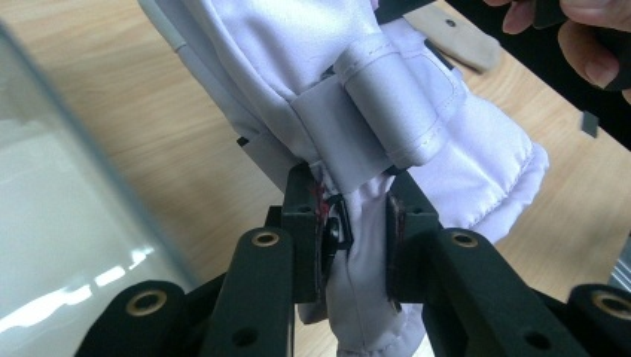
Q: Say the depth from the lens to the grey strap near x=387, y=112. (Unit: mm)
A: 77 mm
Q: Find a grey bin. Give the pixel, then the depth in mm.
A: not found
